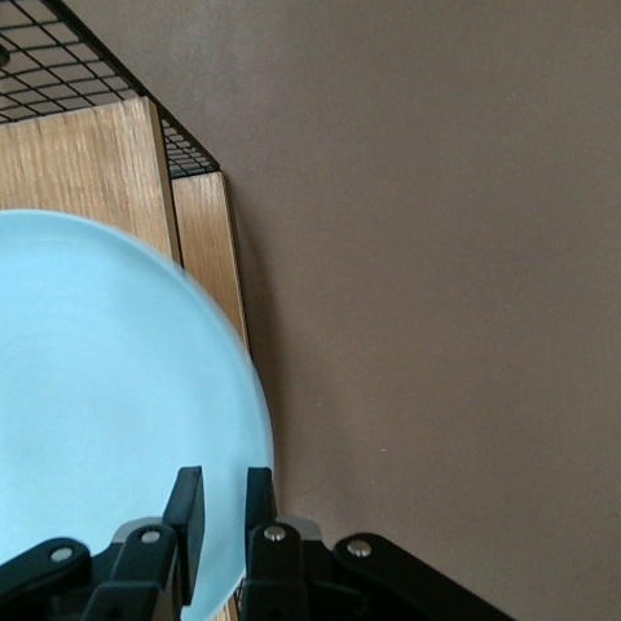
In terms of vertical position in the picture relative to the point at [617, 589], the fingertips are further up.
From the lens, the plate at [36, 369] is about 19.9 cm away.
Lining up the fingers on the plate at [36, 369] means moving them 7.7 cm to the left and 3.3 cm up.
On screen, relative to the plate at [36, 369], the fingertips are lower.
